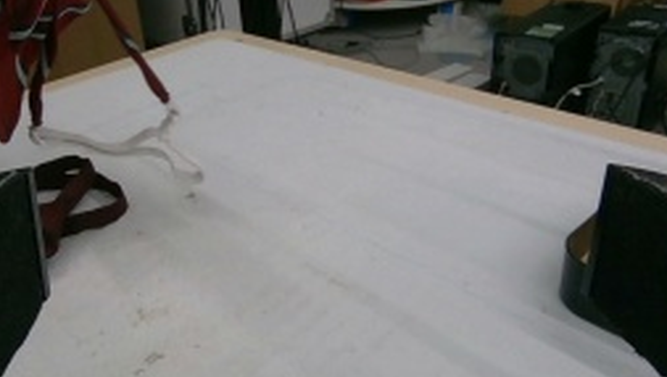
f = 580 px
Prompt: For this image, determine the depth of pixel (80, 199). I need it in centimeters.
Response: About 37.2 centimeters

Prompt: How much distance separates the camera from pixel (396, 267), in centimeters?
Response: About 32.0 centimeters

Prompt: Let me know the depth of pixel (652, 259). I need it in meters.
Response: About 0.080 meters

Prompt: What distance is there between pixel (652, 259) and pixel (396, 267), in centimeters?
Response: About 24.2 centimeters

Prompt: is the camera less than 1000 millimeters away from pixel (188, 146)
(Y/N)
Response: Y

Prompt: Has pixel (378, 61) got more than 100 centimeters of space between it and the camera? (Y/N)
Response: Y

